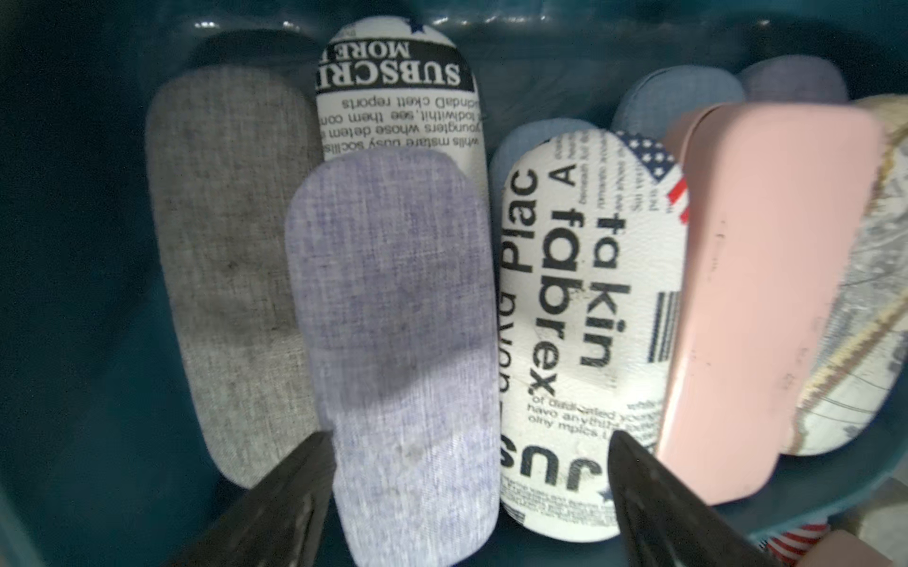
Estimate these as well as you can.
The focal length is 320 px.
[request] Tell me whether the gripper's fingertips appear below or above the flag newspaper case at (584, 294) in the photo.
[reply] Below
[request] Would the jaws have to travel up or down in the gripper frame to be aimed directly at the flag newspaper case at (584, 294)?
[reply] Up
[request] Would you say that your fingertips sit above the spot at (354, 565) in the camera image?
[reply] Yes
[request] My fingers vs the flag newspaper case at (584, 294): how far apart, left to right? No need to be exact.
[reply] Right by 4 centimeters
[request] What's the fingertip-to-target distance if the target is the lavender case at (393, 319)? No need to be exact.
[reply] 4 centimeters
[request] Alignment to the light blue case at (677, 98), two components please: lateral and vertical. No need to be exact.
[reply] Right by 8 centimeters and up by 9 centimeters
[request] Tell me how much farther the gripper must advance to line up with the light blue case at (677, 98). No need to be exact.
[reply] 8 centimeters
